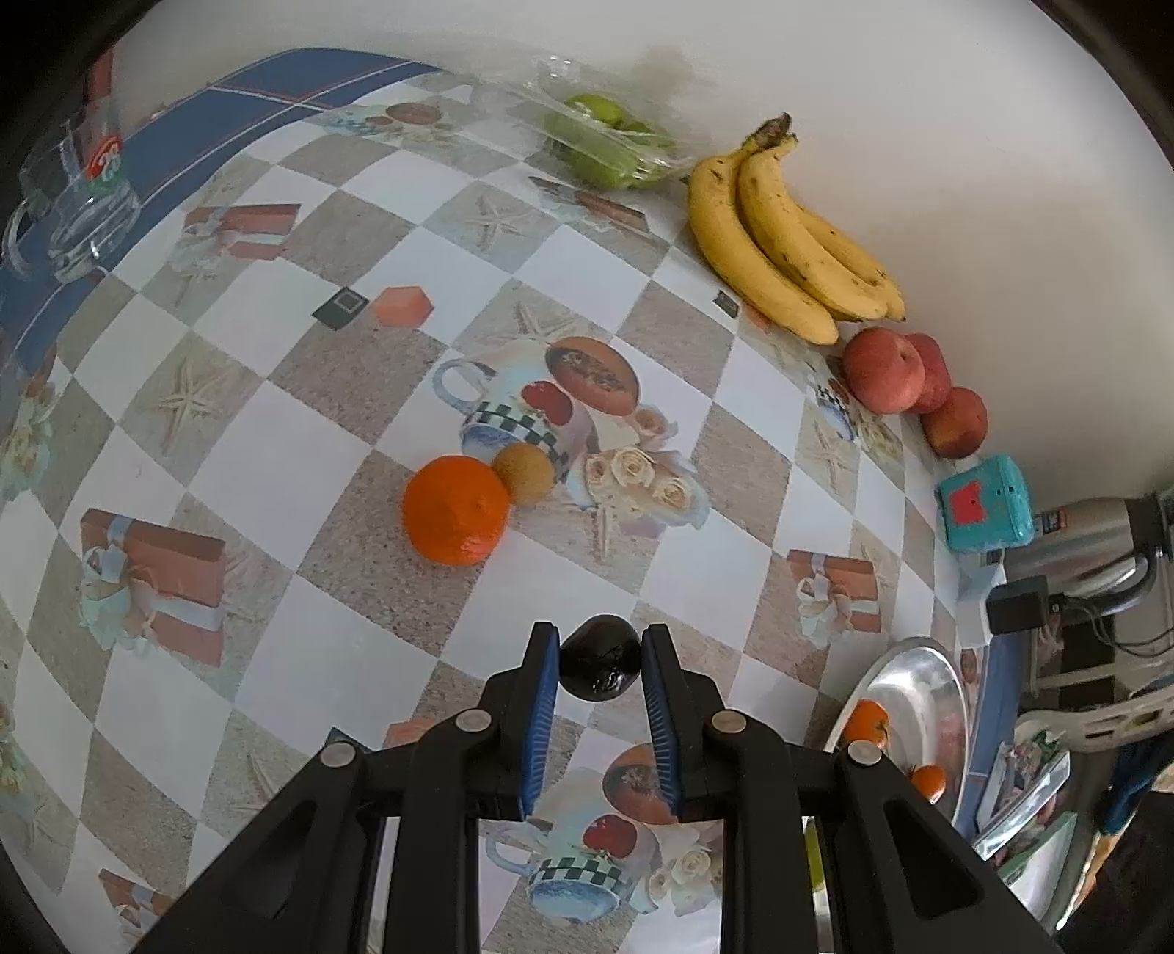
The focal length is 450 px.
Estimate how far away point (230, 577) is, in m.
0.133
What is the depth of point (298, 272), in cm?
17.2
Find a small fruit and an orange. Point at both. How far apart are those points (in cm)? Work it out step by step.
Small fruit: pixel (882, 365), depth ≈ 28.4 cm
Orange: pixel (454, 505), depth ≈ 14.7 cm
Gap across the image ≈ 29.3 cm
Depth gap = 28.4 - 14.7 = 13.7 cm
Distance = √(gap across the image² + depth gap²) = √(29.3² + 13.7²) = 32.3 cm
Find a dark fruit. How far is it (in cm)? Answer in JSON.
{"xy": [601, 654], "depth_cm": 11.7}
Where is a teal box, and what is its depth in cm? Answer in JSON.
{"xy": [976, 528], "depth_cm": 30.6}
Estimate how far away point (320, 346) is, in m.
0.171
